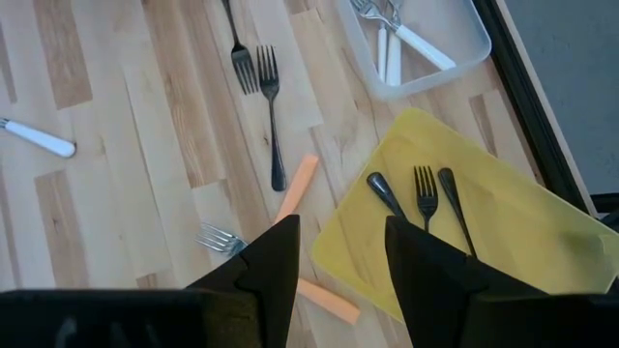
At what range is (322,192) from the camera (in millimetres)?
366

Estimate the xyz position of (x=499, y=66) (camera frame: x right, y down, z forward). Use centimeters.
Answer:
(23.0, -13.6, 38.3)

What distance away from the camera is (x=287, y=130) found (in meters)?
0.377

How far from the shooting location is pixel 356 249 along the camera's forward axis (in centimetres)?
35.6

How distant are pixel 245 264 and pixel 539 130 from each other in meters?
0.411

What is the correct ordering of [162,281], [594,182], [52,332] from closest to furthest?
1. [52,332]
2. [162,281]
3. [594,182]

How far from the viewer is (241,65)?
0.383 m

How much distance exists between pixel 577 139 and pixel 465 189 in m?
1.213

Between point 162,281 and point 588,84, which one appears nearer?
point 162,281

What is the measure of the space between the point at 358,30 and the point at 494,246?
288 millimetres

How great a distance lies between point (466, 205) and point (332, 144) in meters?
0.172

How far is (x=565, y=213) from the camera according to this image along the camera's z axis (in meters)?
0.309

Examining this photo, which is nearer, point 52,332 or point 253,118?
point 52,332

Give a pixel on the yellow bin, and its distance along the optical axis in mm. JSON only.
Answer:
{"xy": [512, 241], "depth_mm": 355}

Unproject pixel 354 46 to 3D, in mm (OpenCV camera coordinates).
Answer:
(48, -153, 369)

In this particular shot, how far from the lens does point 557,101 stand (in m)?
1.229

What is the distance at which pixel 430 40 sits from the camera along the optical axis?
1.262 ft

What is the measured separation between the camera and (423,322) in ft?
0.250
